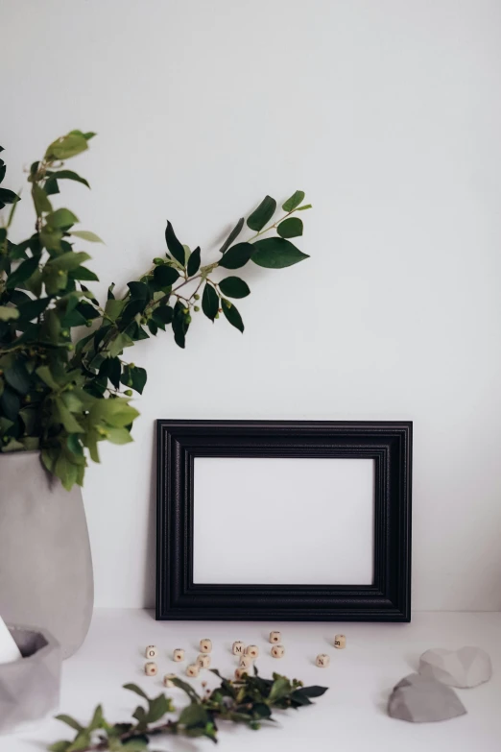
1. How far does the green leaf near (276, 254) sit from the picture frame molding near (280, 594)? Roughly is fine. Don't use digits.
Thirty-two centimetres.
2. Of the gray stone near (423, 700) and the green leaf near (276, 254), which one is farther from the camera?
The green leaf.
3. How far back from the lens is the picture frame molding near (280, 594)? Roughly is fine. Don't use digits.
One hundred one centimetres.
